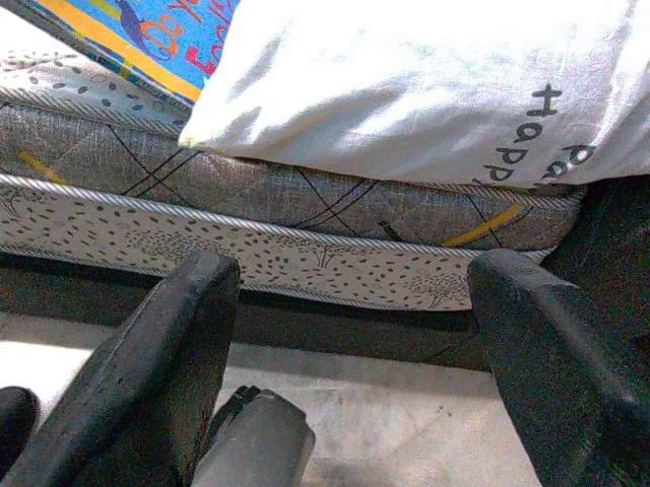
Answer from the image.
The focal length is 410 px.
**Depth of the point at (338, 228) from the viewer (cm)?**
35.4 cm

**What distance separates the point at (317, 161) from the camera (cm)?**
27.8 cm

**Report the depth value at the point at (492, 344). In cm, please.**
9.3 cm

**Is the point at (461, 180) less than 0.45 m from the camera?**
Yes

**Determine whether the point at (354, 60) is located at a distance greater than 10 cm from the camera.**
Yes

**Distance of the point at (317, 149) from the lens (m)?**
0.267 m

